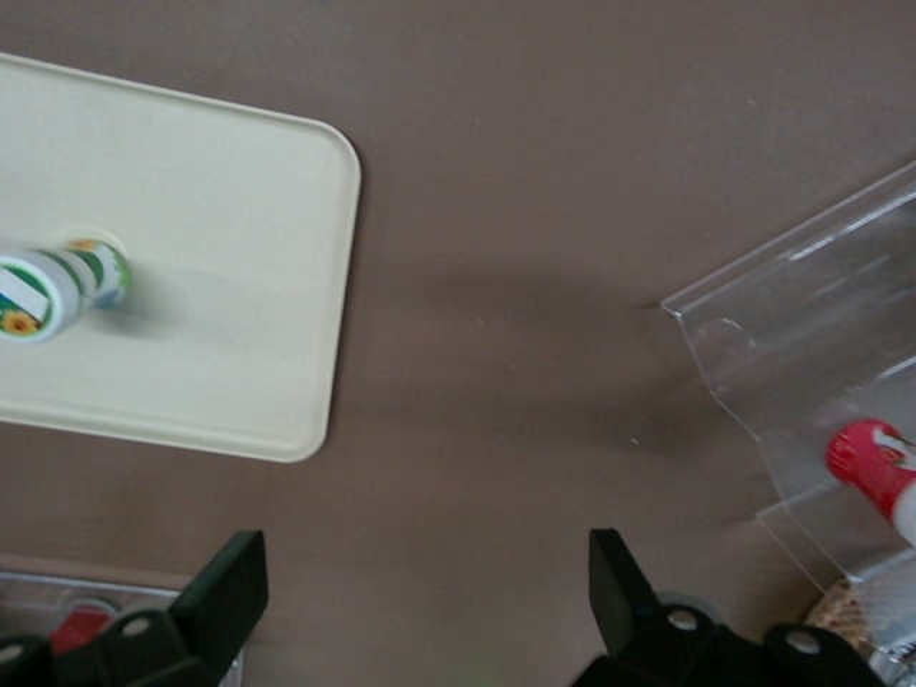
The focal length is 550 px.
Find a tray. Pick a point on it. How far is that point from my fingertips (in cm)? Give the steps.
Where the fingertips would meet: at (430, 533), depth ≈ 15.5 cm
Tray: at (231, 274), depth ≈ 41.3 cm
Ahead = object depth - fingertip depth = 41.3 - 15.5 = 25.8 cm
Right of the fingertips ≈ -16.5 cm
Down from the fingertips ≈ -10.6 cm
Straight-line distance = sqrt(ahead^2 + right^2 + down^2) = sqrt(25.8^2 + (-16.5)^2 + (-10.6)^2) = 32.4 cm
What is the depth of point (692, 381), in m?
0.463
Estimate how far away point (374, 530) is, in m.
0.494
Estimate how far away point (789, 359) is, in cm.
46.1
